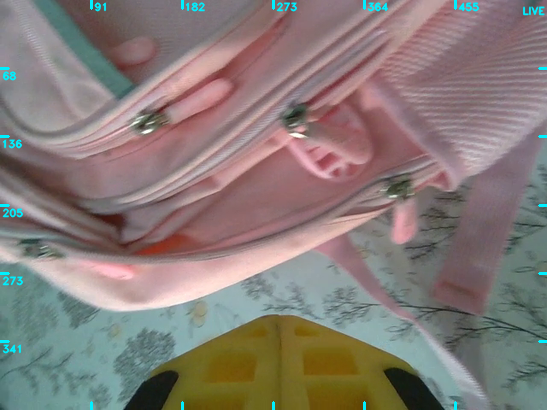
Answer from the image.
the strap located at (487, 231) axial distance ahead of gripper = 3.6 in
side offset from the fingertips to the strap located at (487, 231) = right by 4.6 in
